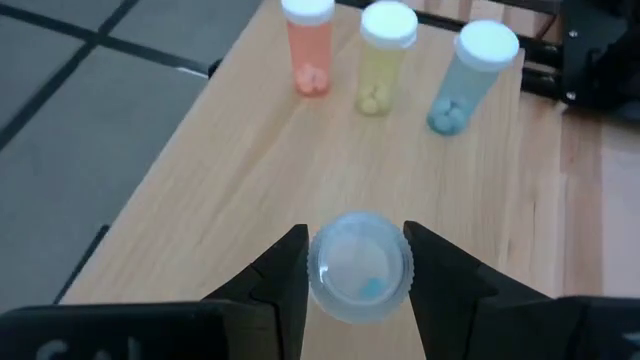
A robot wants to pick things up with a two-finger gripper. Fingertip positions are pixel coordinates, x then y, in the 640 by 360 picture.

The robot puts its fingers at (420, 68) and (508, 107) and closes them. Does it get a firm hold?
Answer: Yes

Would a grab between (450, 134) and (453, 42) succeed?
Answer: Yes

